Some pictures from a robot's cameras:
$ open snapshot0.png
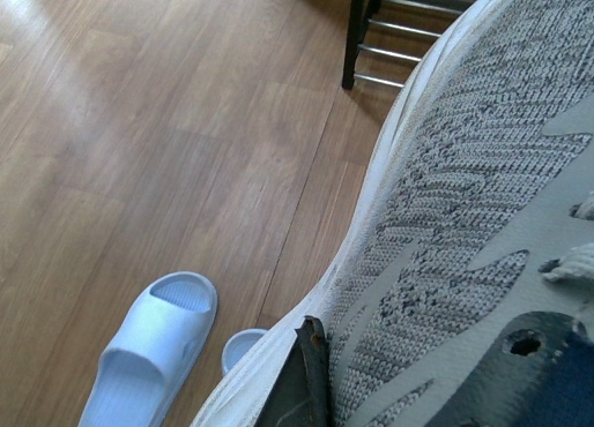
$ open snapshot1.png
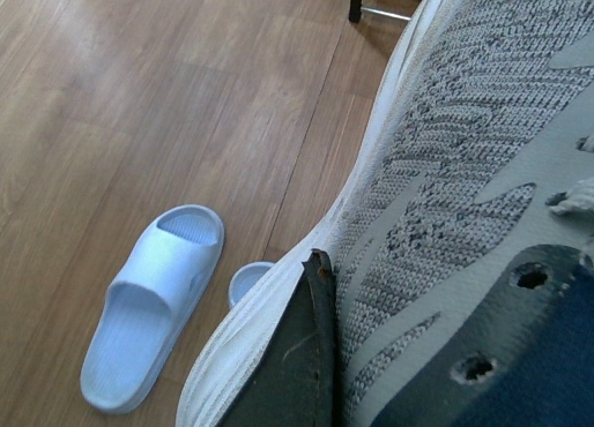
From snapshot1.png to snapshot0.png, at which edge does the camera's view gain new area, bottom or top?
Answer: top
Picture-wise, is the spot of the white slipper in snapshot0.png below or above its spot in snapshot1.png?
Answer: below
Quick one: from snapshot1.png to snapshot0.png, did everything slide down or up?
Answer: down
